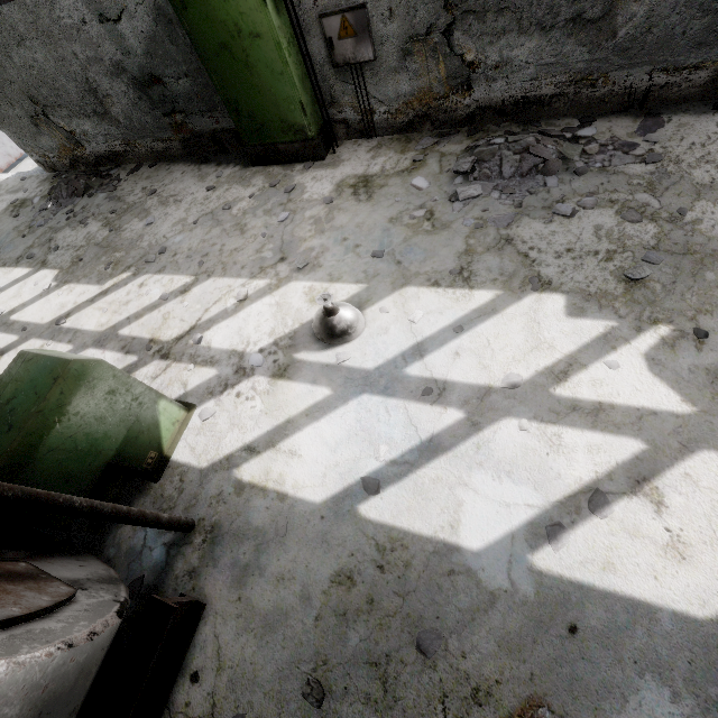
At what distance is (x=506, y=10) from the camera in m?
4.04

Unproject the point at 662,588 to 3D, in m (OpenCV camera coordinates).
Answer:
(1.91, 1.44, 2.26)

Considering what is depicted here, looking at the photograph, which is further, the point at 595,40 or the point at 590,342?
the point at 595,40

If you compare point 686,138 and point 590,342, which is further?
point 686,138

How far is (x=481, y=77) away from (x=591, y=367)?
13.3ft

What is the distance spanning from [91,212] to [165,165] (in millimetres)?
1717

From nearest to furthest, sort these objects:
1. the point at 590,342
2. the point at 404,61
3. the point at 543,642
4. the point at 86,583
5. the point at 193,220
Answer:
the point at 543,642
the point at 86,583
the point at 590,342
the point at 404,61
the point at 193,220

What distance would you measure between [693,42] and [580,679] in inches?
237

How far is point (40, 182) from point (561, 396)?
11.8 meters

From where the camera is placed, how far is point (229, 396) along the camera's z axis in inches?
154

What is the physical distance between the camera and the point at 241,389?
392 cm

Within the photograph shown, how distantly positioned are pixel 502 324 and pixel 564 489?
1540mm

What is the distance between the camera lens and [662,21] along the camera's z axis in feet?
12.4

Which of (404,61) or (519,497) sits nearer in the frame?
(519,497)

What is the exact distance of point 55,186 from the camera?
782cm

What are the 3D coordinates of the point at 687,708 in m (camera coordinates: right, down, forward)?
(1.82, 1.94, 1.99)

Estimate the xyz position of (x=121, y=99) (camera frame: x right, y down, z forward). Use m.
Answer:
(-4.25, -4.65, 6.43)

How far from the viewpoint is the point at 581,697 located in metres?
2.12

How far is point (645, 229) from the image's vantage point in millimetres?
3580

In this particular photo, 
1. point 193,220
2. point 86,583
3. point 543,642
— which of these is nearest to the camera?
point 543,642

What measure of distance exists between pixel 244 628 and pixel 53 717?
1.26 meters

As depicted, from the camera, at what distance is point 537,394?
120 inches

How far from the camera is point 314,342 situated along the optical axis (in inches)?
156
